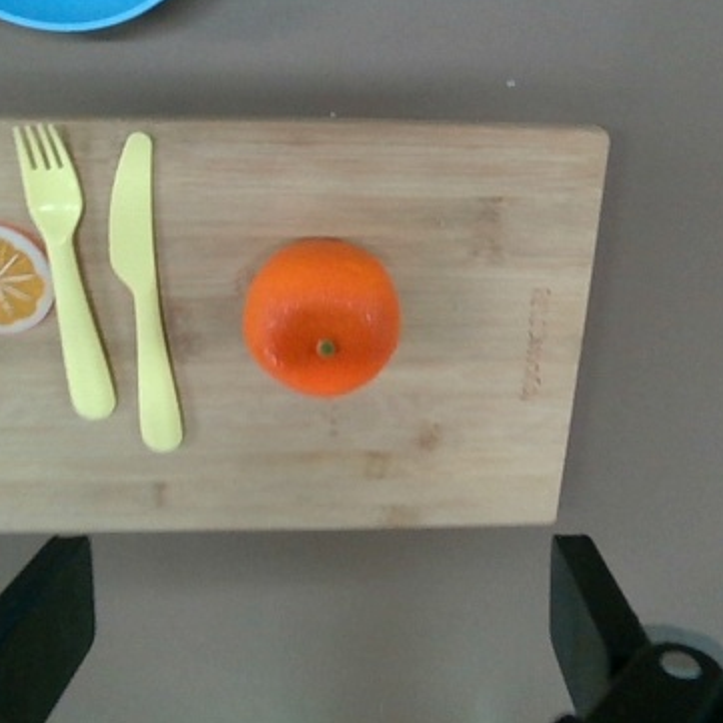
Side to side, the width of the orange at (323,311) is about 73 mm.
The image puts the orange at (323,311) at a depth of 349 mm.
